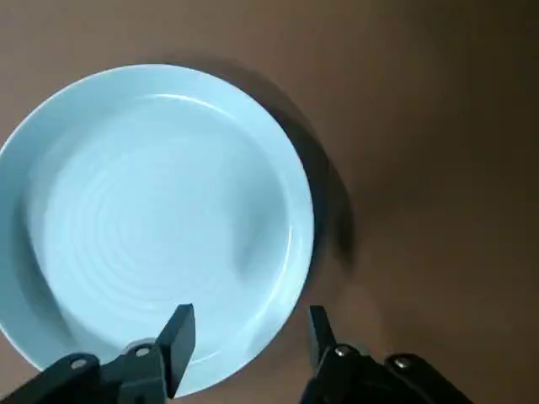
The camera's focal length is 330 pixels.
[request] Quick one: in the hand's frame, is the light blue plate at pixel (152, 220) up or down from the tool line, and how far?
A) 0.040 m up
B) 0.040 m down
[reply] A
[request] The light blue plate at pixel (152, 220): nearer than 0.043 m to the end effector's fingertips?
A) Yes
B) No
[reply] B
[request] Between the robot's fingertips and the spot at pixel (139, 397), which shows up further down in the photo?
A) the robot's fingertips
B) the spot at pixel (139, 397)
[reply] B
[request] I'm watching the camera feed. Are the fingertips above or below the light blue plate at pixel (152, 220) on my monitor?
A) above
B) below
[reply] B
